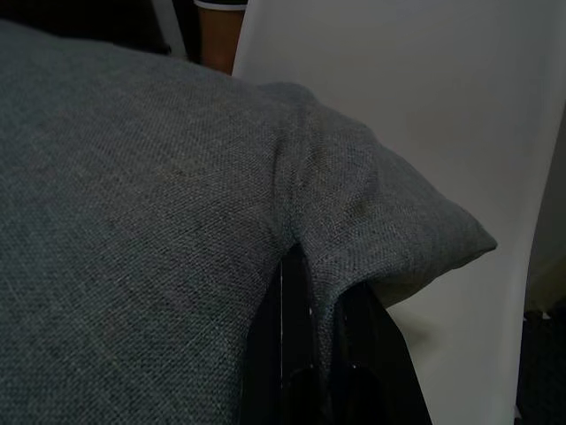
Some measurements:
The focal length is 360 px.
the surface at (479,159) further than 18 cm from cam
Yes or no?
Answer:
yes
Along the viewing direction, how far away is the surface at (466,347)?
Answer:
The depth is 38.2 cm.
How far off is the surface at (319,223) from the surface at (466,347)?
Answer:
About 37.2 cm, straight-line.
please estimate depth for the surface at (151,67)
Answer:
The depth is 12.8 cm.
